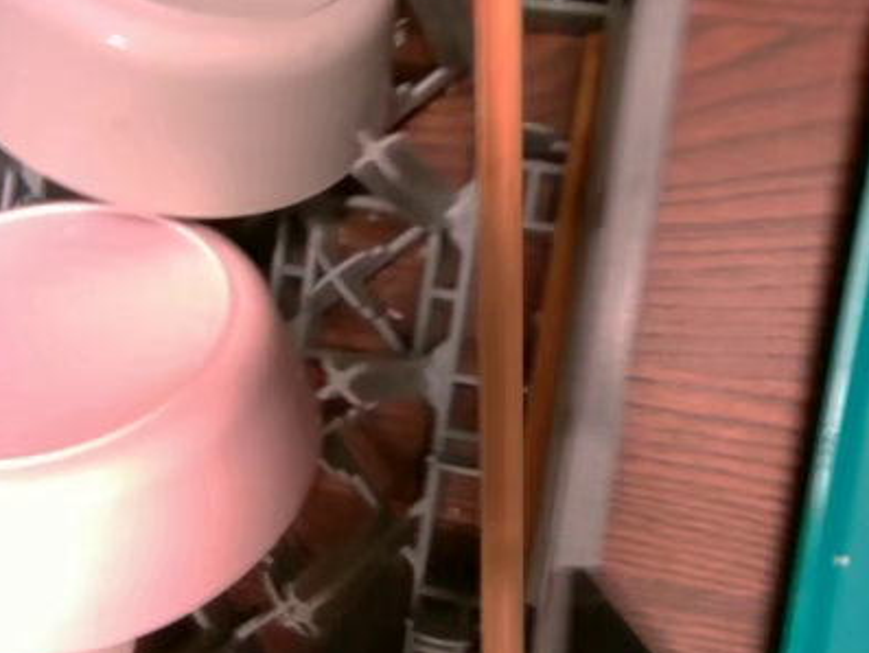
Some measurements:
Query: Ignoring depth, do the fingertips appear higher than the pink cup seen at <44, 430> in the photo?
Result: No.
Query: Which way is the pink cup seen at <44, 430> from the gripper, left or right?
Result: It's left for the pink cup seen at <44, 430>.
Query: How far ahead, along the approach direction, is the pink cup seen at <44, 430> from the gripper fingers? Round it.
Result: The pink cup seen at <44, 430>: 5 centimeters.
